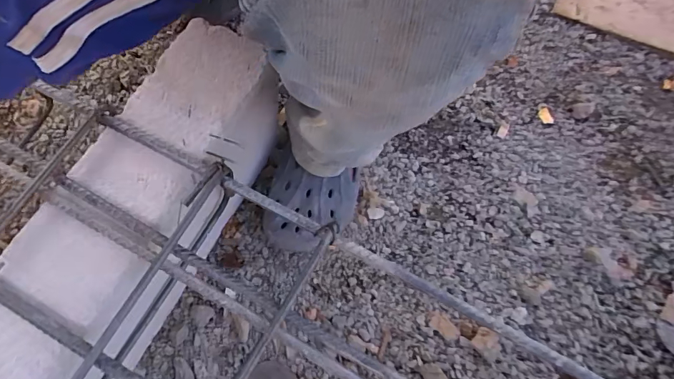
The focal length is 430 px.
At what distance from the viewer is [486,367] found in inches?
20.66

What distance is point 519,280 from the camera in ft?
1.878

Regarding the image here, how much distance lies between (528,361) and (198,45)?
52.3 centimetres

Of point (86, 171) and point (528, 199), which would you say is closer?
point (86, 171)

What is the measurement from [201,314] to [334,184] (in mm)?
230

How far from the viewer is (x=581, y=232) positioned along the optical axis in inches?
23.33

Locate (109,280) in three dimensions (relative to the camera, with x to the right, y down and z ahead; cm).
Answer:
(-18.2, 7.3, 32.0)

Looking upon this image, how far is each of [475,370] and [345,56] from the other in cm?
46.6

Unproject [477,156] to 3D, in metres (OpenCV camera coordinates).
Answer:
(0.193, -0.046, 0.629)

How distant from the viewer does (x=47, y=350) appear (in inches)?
11.65

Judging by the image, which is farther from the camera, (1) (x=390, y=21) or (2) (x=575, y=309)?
(2) (x=575, y=309)

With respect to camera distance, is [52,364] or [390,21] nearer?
[390,21]

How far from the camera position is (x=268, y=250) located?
1.782ft

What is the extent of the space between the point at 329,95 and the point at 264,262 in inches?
14.81

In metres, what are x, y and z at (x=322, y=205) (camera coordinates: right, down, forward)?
(-0.020, 0.020, 0.529)

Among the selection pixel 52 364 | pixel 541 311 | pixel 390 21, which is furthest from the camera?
pixel 541 311

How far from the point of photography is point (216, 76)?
0.395 m

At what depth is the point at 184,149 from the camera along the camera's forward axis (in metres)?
0.368

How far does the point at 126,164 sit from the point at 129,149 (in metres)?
0.014

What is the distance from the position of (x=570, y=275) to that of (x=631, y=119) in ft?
0.817

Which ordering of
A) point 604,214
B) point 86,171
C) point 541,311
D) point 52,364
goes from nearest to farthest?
1. point 52,364
2. point 86,171
3. point 541,311
4. point 604,214

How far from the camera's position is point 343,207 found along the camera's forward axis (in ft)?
1.773

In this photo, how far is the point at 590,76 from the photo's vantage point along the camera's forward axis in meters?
0.669
